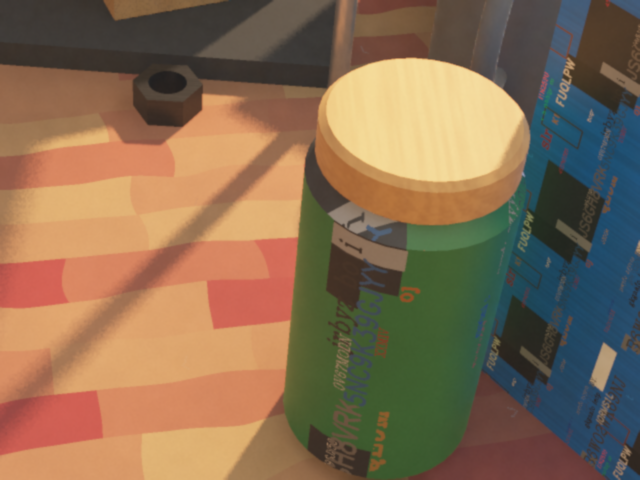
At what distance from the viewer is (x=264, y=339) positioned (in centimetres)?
43.5

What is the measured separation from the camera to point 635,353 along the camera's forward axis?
36.6 centimetres

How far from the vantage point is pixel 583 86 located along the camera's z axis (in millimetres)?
339

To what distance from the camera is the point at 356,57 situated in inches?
22.27

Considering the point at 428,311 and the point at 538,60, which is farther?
the point at 538,60

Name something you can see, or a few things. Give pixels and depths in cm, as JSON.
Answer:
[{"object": "jar", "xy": [400, 262], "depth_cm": 32.3}]

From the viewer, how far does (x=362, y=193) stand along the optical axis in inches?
12.45

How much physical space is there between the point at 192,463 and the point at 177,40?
220mm

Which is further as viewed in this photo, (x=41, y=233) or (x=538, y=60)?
(x=538, y=60)

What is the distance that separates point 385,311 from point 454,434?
0.072 m

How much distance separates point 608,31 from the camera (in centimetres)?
32.4

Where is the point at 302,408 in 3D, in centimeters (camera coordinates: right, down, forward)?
(-0.5, 5.3, 38.5)

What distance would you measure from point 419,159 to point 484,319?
6.2 centimetres

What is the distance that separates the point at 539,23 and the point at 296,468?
0.213 meters

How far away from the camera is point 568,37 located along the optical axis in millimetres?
336

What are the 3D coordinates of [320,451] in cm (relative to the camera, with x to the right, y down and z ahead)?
(0.0, 6.7, 38.9)

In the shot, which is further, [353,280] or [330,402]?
[330,402]

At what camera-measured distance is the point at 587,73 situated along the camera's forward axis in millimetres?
336
